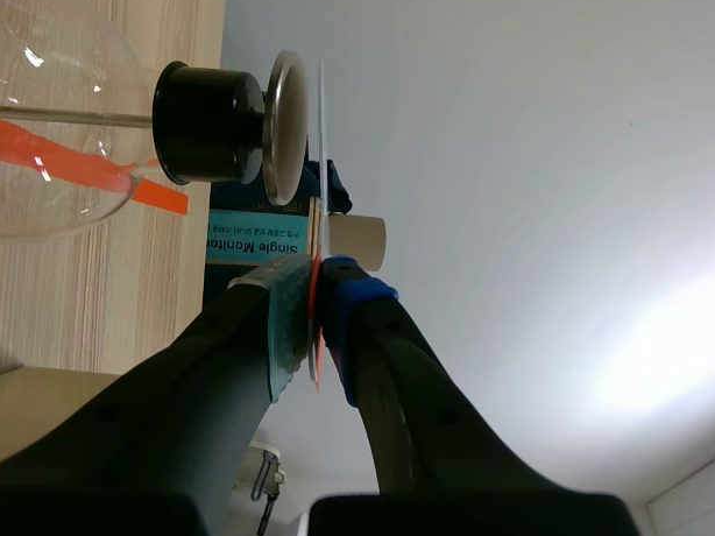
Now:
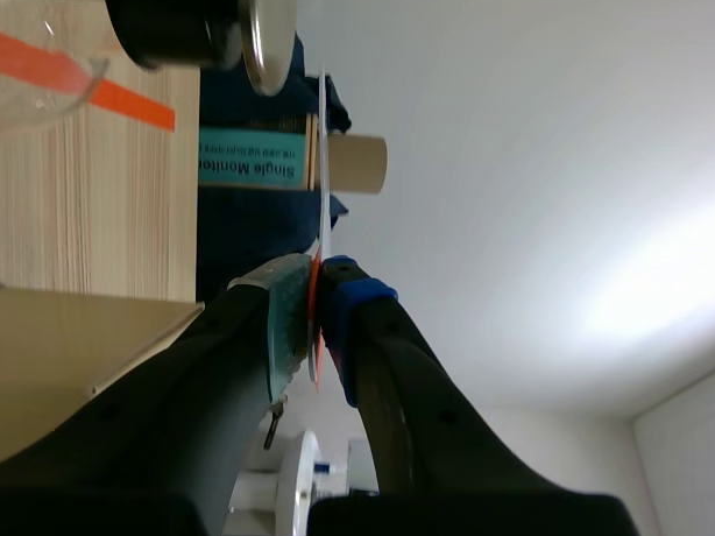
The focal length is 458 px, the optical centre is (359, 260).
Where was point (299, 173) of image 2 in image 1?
[302, 250]
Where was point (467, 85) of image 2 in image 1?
[461, 167]
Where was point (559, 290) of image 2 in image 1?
[560, 364]
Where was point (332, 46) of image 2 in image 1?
[334, 132]
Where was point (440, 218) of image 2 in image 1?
[439, 292]
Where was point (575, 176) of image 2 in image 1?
[569, 251]
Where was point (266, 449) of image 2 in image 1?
[259, 535]
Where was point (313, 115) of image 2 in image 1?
[316, 199]
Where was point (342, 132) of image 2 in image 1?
[344, 213]
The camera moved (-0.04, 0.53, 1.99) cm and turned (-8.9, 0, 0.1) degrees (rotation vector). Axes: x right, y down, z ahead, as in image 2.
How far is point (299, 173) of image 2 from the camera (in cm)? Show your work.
In image 1: (302, 250)
Lens distortion: small
Corrected for the turn = (302, 250) rotated by (8.9, 0, -0.1) degrees = (301, 178)
Parallax in y = 178 - 173 = 5 px, too small to triangulate
Depth: about 57.7 cm
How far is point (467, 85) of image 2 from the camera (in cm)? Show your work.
In image 1: (461, 167)
Lens distortion: small
Corrected for the turn = (461, 167) rotated by (8.9, 0, -0.1) degrees = (465, 90)
Parallax in y = 90 - 85 = 5 px, too small to triangulate
Depth: about 100.1 cm
